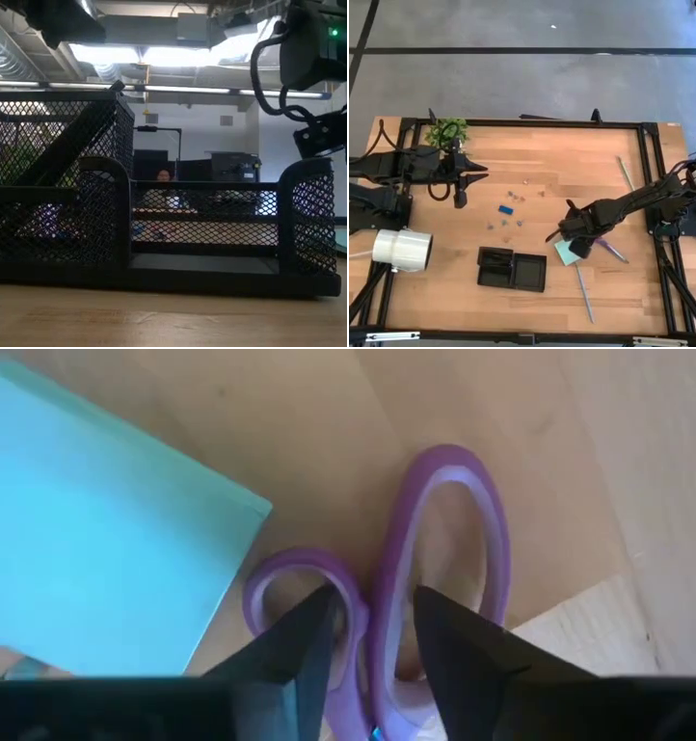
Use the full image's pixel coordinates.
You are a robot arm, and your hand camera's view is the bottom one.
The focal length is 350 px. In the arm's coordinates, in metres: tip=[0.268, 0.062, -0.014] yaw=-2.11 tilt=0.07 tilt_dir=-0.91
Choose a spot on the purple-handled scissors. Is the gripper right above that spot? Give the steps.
Purple-handled scissors: at (436, 513)
Spot straight below the gripper: (381, 602)
Offset right in the image ~ 0.015 m
Offset up in the image ~ 0.028 m
Image right, in the arm's axes = (cos(yaw), sin(yaw)) = (cos(-2.11), sin(-2.11)) = (-0.513, -0.858)
Image up, in the arm's axes = (-sin(yaw), cos(yaw)) = (0.858, -0.513)
Move = offset right * image right + offset up * image up = 0.015 * (-0.513, -0.858) + 0.028 * (0.858, -0.513) = (0.016, -0.027) m
Goal = tip + move = (0.268, 0.062) + (0.016, -0.027) = (0.284, 0.035) m
Length of the move = sqrt(0.016**2 + (-0.027)**2) = 0.031 m
Lined up (within 0.02 m)? 0.031 >= 0.02, so no
